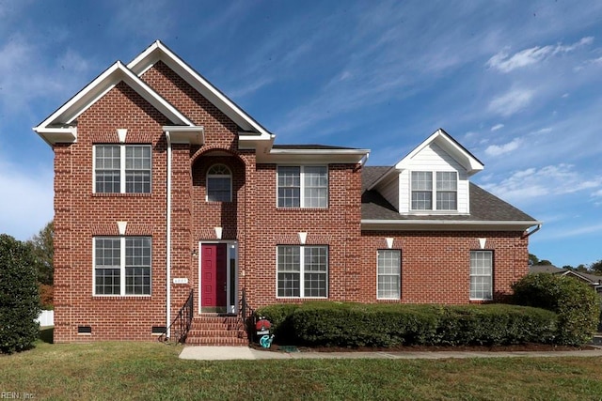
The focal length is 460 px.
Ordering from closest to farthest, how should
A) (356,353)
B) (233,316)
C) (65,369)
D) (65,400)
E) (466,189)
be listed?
(65,400)
(65,369)
(356,353)
(233,316)
(466,189)

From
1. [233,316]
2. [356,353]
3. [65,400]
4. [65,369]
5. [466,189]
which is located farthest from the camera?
[466,189]

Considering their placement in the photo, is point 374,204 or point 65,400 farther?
point 374,204

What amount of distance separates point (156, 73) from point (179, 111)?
5.51 ft

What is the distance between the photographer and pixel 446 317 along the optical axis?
13.3 metres

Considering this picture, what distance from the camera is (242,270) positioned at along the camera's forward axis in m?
15.2

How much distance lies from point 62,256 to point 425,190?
1253 centimetres

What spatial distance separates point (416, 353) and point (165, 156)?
9.22 m

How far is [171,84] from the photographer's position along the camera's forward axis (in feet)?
49.8

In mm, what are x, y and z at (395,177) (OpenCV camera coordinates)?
(3598, -895, 17578)

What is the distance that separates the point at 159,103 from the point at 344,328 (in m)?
8.53

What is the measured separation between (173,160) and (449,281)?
10.5 m

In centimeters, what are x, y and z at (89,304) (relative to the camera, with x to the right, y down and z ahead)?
(-624, 309, 1366)

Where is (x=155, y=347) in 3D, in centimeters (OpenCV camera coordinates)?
(-381, 387, 1212)

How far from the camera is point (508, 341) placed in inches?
539

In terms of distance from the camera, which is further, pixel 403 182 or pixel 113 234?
pixel 403 182

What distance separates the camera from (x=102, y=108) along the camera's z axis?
14.0m

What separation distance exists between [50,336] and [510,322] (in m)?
14.4

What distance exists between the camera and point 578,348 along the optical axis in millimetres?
13844

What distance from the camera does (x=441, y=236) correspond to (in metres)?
16.9

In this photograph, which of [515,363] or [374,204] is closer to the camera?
[515,363]

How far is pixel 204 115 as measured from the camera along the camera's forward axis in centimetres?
1508

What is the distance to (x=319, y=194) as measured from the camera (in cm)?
1628
